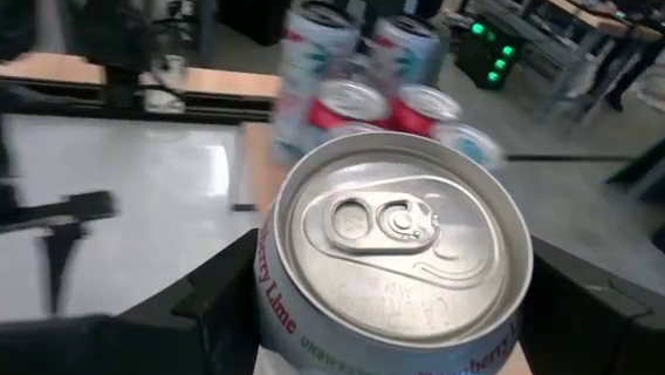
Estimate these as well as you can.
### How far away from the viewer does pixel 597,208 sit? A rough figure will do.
2.34 m

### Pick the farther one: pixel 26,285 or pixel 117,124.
pixel 117,124

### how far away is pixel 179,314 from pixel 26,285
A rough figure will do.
0.45 m

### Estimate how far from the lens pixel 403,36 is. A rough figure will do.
0.35 m

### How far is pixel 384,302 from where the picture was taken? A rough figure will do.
0.08 m

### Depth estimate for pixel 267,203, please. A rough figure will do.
0.36 m

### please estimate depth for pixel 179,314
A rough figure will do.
0.06 m

